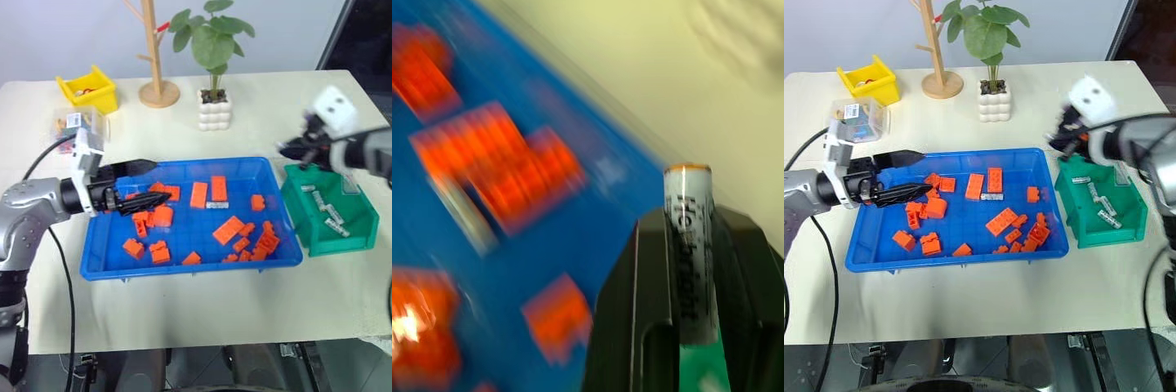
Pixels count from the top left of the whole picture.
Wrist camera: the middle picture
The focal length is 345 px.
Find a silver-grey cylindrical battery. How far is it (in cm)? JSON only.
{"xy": [689, 251], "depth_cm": 8.6}
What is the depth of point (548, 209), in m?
0.219
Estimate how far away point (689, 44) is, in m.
0.319
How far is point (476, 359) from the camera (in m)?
0.179
